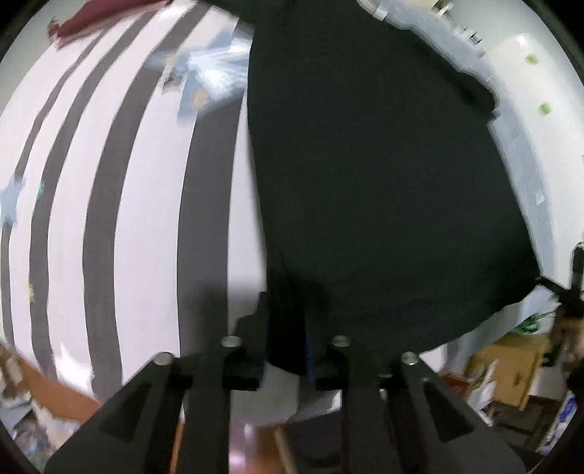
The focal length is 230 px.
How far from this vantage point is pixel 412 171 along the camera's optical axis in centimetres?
14.3

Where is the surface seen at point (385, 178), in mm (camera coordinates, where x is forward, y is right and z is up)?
(140, 69, 42)

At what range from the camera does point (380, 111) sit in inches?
6.05

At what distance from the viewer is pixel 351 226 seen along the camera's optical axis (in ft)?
0.431

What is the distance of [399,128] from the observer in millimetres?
152

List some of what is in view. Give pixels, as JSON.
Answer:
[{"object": "striped bed sheet", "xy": [120, 219]}]

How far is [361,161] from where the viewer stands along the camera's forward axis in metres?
0.142

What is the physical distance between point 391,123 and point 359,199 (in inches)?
3.25

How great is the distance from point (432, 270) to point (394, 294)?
0.117ft

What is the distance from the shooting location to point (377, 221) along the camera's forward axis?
133mm

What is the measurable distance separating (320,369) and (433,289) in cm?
11.0

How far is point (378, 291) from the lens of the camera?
0.416 feet

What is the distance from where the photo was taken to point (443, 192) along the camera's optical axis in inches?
5.58

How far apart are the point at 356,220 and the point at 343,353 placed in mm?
84

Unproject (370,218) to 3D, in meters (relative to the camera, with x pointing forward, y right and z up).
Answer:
(0.133, 0.053, 0.013)
